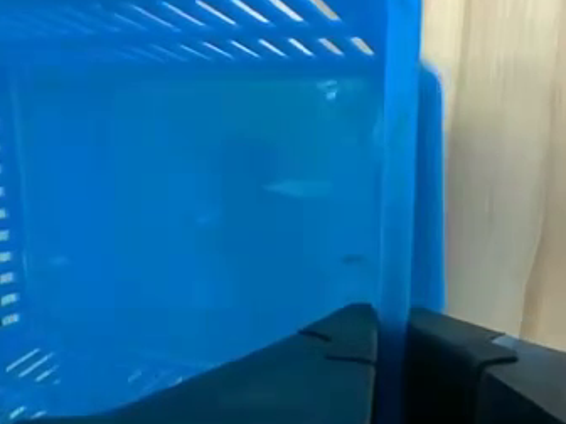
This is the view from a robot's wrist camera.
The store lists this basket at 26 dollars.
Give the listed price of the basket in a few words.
26 dollars
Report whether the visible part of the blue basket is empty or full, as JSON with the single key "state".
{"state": "empty"}
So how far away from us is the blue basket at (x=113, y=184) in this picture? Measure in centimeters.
21.2cm
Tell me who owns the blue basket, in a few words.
Can't tell from the photo.
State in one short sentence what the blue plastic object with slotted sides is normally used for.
It is normally used for holding and carrying items.
